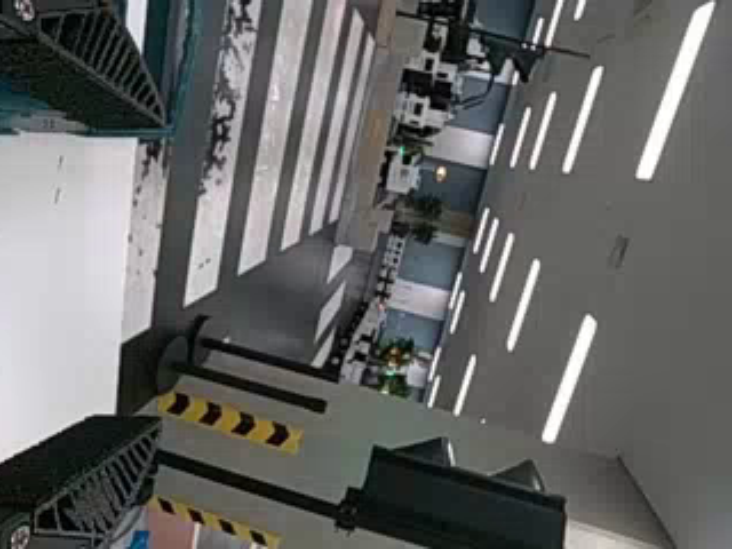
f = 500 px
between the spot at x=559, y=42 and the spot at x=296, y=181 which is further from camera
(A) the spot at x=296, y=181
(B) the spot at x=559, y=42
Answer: B
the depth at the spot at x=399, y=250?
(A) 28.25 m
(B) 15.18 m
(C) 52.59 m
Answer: B
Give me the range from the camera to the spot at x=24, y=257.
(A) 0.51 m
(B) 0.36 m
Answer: A
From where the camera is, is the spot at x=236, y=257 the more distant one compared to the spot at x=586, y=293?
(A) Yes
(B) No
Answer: B
